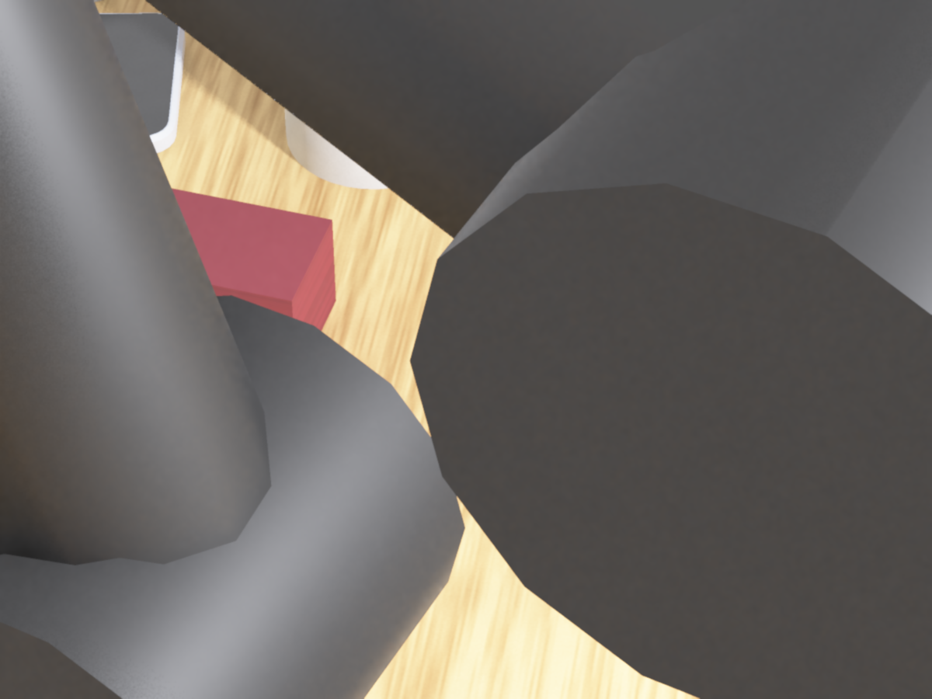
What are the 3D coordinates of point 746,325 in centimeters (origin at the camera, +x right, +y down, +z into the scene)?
(3.6, -0.3, 36.6)

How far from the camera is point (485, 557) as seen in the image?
823 millimetres

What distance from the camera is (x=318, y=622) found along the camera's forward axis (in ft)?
2.01

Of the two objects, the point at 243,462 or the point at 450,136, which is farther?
the point at 243,462

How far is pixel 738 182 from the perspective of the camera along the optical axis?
357mm

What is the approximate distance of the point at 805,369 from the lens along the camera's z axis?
36.5 cm

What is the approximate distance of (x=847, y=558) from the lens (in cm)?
38.4

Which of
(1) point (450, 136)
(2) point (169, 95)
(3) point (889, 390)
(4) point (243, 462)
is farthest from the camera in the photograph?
(2) point (169, 95)

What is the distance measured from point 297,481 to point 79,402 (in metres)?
0.07

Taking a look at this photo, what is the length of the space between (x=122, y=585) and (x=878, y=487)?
0.821 feet

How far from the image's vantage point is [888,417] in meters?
0.36

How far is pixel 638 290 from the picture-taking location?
1.218 feet

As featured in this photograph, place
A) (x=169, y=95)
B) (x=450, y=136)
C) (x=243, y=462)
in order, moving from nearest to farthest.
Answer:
1. (x=450, y=136)
2. (x=243, y=462)
3. (x=169, y=95)

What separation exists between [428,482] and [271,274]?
229 mm

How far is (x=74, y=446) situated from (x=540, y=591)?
0.584ft

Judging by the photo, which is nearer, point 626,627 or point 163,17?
point 626,627

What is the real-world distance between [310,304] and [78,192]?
320 millimetres

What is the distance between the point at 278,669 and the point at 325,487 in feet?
0.14

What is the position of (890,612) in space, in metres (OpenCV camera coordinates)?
(0.058, 0.036, 0.387)

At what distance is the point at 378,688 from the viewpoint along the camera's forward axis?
78.8 centimetres

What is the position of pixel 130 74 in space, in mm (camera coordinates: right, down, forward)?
(-114, -94, 971)

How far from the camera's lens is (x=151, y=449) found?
0.58m

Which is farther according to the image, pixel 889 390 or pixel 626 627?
pixel 626 627
